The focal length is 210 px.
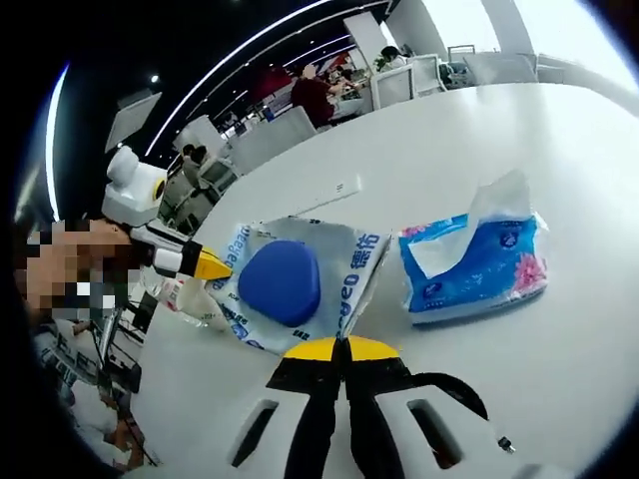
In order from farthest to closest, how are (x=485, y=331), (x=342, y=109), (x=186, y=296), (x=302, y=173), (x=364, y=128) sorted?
1. (x=342, y=109)
2. (x=364, y=128)
3. (x=302, y=173)
4. (x=186, y=296)
5. (x=485, y=331)

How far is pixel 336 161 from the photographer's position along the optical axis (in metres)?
0.522

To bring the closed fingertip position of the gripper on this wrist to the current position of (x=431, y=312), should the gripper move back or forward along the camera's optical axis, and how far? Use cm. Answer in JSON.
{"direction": "forward", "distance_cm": 2.8}

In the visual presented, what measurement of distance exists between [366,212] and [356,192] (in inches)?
2.73

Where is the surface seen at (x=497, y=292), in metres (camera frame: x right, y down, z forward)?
(0.131, 0.041, 0.134)

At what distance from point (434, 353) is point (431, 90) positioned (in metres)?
2.398

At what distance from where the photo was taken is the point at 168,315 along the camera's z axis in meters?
0.414

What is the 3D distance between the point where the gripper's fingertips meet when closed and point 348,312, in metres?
0.013

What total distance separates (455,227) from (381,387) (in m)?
0.144

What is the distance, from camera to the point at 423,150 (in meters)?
0.374

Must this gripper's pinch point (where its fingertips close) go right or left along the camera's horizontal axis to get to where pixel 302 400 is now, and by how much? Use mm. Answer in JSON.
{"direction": "left", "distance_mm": 24}

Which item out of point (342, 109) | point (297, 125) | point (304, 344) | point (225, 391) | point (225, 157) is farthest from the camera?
point (225, 157)

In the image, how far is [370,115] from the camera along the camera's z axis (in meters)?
0.754

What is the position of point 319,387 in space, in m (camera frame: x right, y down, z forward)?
(-0.007, 0.055, 0.066)

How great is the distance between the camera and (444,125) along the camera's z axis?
0.420 metres

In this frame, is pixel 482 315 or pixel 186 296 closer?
pixel 482 315

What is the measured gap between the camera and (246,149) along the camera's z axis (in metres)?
1.158

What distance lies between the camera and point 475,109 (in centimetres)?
43.0

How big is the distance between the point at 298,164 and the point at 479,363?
70.1cm

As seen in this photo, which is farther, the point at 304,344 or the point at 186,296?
the point at 186,296

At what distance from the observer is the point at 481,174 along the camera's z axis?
0.839 ft

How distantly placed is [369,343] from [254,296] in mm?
134

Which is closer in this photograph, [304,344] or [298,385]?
[298,385]

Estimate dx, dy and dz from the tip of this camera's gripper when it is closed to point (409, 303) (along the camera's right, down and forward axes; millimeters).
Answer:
(49, -4, 38)

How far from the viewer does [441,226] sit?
173 mm

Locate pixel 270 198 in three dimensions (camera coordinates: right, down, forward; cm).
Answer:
(-19.1, -12.6, 56.0)

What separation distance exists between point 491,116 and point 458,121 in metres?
0.105
